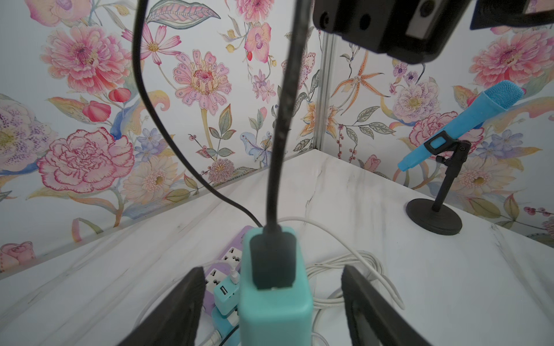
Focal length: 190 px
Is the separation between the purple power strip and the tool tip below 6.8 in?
No.
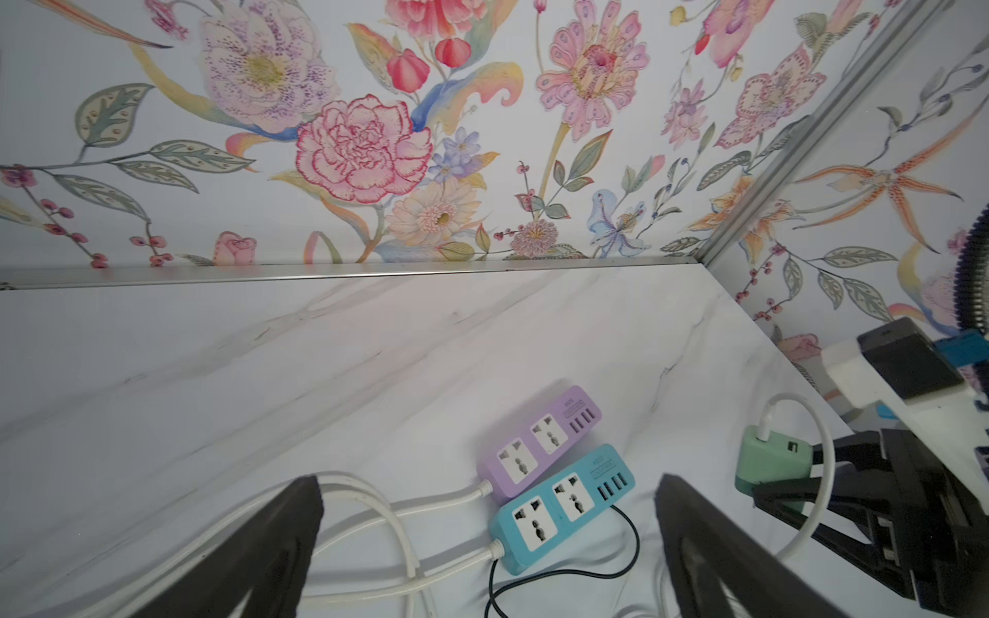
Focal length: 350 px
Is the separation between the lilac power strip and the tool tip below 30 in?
Yes.
